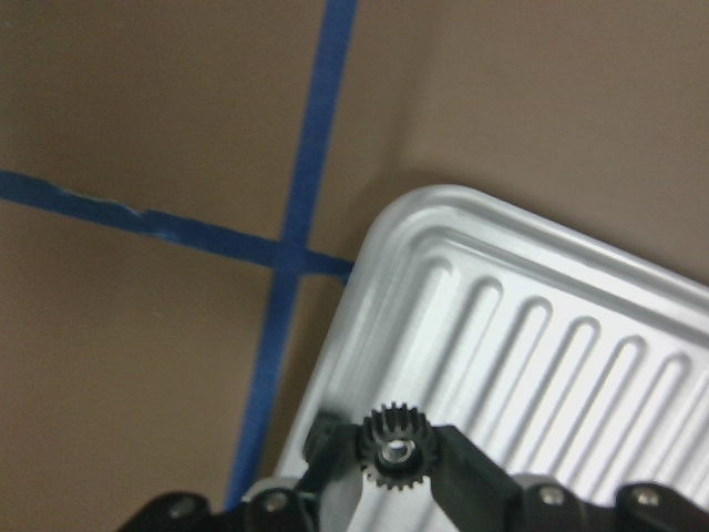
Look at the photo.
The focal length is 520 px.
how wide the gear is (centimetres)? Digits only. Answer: 2.1
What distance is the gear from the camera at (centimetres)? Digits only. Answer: 15.1
